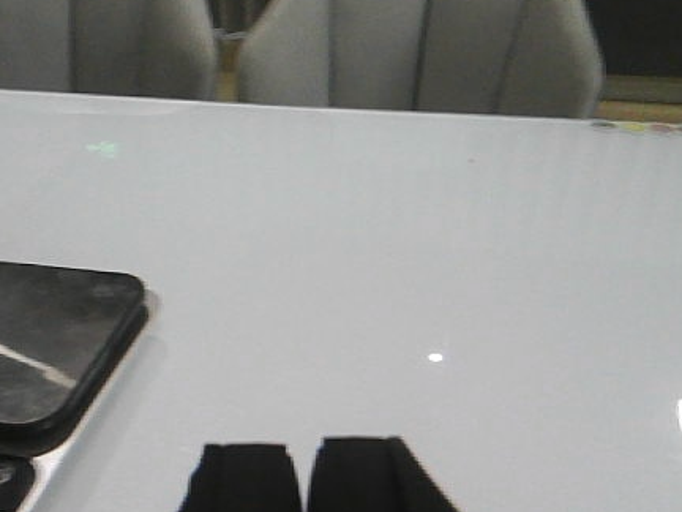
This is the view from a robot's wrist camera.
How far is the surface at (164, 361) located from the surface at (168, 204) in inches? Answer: 8.9
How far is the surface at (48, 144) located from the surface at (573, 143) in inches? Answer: 20.6
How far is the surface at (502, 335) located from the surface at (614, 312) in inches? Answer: 3.3
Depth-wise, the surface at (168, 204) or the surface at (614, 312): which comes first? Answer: surface at (614, 312)
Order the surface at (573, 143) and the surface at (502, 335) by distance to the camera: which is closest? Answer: surface at (502, 335)
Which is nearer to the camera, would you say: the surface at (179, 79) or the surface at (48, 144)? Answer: surface at (48, 144)
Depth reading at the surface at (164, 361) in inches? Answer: 18.1
